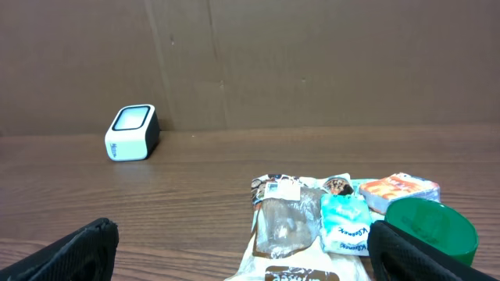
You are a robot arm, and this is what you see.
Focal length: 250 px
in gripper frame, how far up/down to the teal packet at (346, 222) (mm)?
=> The gripper should go 118 mm down.
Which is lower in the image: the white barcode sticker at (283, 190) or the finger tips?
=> The finger tips are lower in the image.
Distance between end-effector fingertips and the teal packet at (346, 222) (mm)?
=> Around 206 mm, I'd say.
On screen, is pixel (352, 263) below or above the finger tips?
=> In the 2D image, pixel (352, 263) is below the finger tips.
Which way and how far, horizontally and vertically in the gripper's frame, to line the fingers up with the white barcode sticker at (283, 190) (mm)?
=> Move 48 mm right and 138 mm down.
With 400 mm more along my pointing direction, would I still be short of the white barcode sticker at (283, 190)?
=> no
